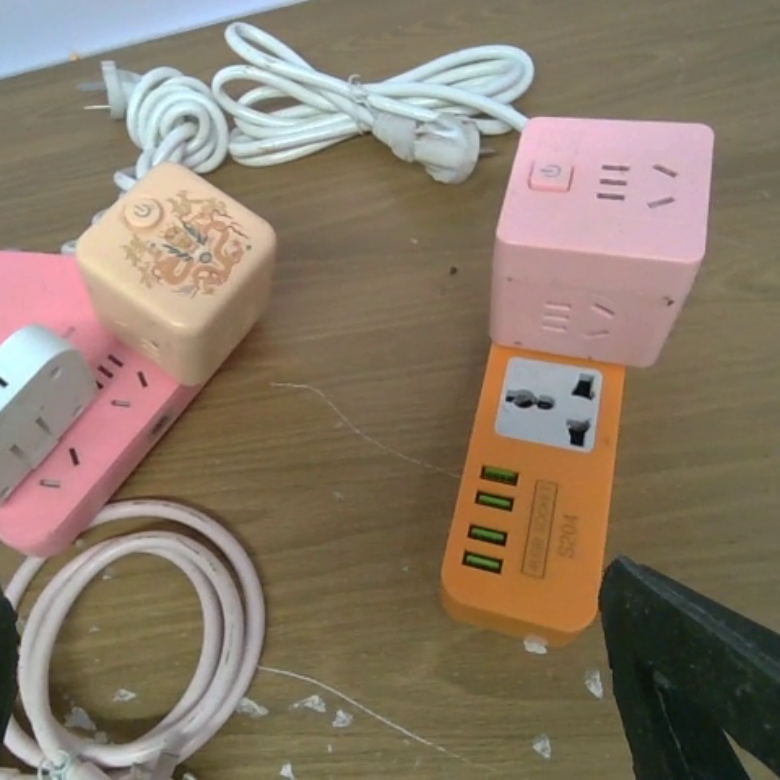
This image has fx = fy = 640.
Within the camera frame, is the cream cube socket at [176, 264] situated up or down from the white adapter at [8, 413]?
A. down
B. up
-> B
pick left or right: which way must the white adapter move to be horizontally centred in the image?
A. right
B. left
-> A
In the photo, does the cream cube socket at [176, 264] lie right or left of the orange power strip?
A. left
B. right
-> A
